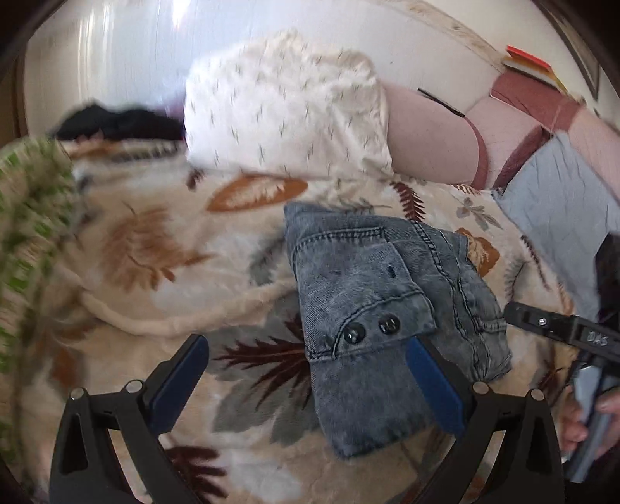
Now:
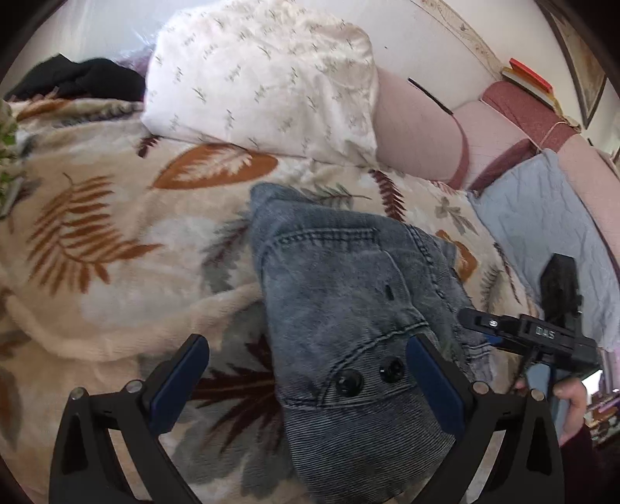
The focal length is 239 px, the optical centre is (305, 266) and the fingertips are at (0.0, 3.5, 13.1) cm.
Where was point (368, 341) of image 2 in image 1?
[369, 303]
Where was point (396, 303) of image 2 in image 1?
[398, 279]
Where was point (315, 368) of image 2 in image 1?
[330, 325]
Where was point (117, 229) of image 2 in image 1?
[179, 244]
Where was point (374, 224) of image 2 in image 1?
[381, 223]
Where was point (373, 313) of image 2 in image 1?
[376, 286]
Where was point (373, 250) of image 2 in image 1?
[381, 243]
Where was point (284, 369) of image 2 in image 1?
[309, 330]
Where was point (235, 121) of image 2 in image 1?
[266, 154]
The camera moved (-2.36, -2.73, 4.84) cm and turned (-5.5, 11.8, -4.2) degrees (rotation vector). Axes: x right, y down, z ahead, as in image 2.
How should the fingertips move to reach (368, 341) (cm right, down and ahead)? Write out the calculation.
In image 1: (369, 303)
Lens distortion: small
Corrected for the turn = (369, 303) rotated by (5.5, -11.8, 4.2) degrees = (316, 282)
Parallax in y = 282 - 341 = -59 px
Pixels from centre = 282 - 266 = 16 px
Depth = (focal length * move down - pixels from centre * move ahead) / parallax = (239 * (-2.73) - 16 * 4.84) / (-59) = (-652.47 - 77.44) / (-59) = -729.91 / (-59) = 12.4 cm
Right of the camera ≈ 3.4 cm
Down from the camera ≈ 4.1 cm
From the fingertips = (right, down, depth) - fingertips = (3.4, 4.1, 12.4) - (0.0, 3.5, 13.1) = (3.4, 0.6, -0.7) cm
Would closing now pinch that exact spot? maybe
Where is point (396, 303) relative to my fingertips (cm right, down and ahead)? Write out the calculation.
In image 1: (398, 279)
Lens distortion: small
Corrected for the turn = (398, 279) rotated by (5.5, -11.8, 4.2) degrees = (344, 261)
Parallax in x = 344 - 396 = -52 px
Pixels from centre = 344 - 305 = 39 px
Depth = (focal length * move right - pixels from centre * move ahead) / parallax = (239 * (-2.36) - 39 * 4.84) / (-52) = (-564.04 - 188.76) / (-52) = -752.8 / (-52) = 14.5 cm
Right of the camera ≈ 5.9 cm
Down from the camera ≈ 2.4 cm
From the fingertips = (right, down, depth) - fingertips = (5.9, 2.4, 14.5) - (0.0, 3.5, 13.1) = (5.9, -1.1, 1.4) cm
Would closing now pinch that exact spot? no
